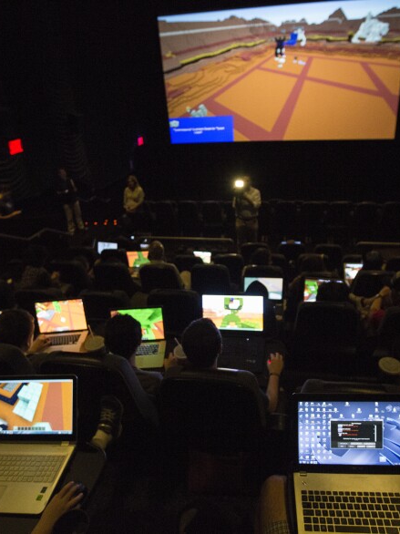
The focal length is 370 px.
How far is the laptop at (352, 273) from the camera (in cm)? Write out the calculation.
Edge pixels: (349, 262), (349, 285)
Actual size ≈ 29.5 cm
Size in pixels = 285 - 262 = 23 px
Depth = focal length × actual size / size in pixels = 370 × 29.5 / 23 = 474.6 cm
